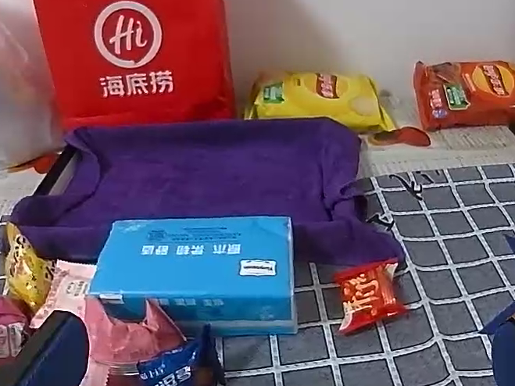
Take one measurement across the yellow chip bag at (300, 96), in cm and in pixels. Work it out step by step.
Actual size ≈ 17.2 cm
Opposite edges: (253, 91), (382, 105)
Size in pixels = √((382 − 253)² + (105 − 91)²) = 130 px
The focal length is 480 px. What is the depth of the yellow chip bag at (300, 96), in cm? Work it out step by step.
Distance = focal length × actual size ÷ size in pixels = 480 × 17.2 ÷ 130 = 63.5 cm
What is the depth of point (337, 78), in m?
0.656
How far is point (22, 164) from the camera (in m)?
0.592
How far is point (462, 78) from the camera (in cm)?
64.7
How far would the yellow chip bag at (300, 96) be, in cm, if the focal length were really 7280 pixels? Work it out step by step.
Distance = focal length × actual size ÷ size in pixels = 7280 × 17.2 ÷ 130 = 963.2 cm
